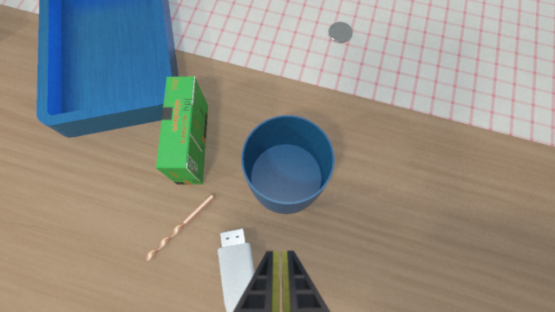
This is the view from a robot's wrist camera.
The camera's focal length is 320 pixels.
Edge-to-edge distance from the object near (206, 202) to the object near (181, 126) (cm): 0.9
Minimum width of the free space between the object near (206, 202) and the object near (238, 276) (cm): 2.0
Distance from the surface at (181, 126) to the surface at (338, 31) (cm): 14.8
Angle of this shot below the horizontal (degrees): 72
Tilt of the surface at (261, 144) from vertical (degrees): 2
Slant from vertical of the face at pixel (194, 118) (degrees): 1
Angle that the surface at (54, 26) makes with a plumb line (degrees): 0
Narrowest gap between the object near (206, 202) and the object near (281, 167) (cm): 2.5
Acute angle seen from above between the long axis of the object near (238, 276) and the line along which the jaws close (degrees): 80
